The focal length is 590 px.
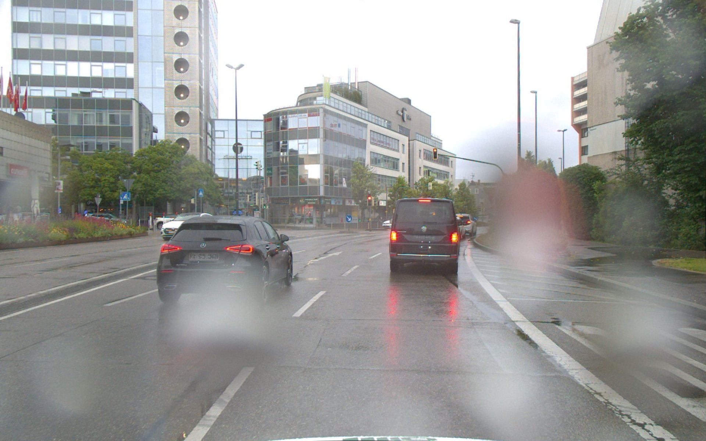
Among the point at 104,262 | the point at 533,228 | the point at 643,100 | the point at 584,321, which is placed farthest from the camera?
the point at 643,100

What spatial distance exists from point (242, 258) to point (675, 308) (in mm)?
7407

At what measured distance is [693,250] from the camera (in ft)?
67.1

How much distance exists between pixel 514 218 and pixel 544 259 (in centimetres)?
458

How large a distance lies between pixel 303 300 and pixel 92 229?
850 inches

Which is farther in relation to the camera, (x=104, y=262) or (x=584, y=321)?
(x=104, y=262)

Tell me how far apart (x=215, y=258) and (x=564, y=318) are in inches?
212

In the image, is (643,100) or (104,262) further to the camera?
(643,100)

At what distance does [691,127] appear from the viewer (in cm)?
2173

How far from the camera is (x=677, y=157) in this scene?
2178 cm

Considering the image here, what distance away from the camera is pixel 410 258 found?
15.4 metres

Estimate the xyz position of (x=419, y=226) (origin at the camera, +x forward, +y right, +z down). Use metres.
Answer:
(15.45, 1.58, 0.25)

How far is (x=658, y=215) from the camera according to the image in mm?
24895

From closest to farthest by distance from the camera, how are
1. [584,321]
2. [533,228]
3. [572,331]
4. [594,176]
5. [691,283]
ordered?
[572,331]
[584,321]
[691,283]
[533,228]
[594,176]

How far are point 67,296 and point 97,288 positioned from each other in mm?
834

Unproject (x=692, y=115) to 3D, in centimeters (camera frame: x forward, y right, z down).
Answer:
(2093, 1177, -340)

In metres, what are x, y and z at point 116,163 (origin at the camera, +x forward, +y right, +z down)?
(75.48, -30.85, -6.49)

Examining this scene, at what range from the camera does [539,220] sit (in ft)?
73.6

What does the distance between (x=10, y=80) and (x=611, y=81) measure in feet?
137

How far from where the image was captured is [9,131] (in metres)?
42.0

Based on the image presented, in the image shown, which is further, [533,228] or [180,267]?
[533,228]

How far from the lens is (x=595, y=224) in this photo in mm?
30739

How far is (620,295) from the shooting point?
38.6 ft
